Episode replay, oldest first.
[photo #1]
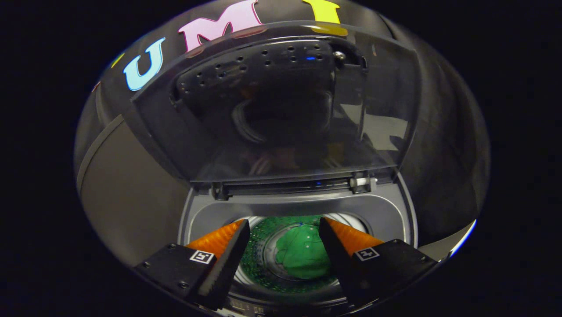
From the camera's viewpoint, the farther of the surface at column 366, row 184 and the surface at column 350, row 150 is the surface at column 366, row 184.
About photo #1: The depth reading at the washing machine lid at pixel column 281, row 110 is 12.6 centimeters.
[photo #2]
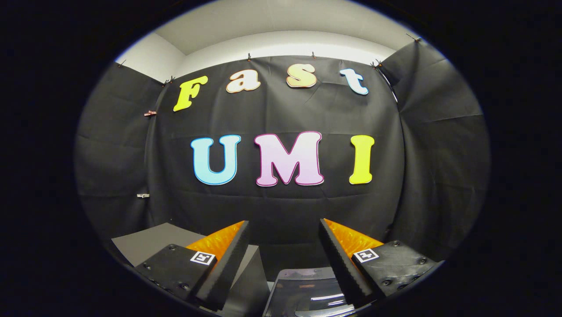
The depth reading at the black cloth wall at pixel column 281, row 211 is 73.4 centimeters.
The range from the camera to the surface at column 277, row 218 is 73.3 centimeters.
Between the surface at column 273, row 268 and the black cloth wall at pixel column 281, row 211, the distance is 52.8 centimeters.
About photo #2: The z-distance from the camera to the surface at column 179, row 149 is 72.6 centimeters.
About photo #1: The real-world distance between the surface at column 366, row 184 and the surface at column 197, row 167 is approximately 25.8 centimeters.
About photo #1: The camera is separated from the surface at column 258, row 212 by 22.1 centimeters.
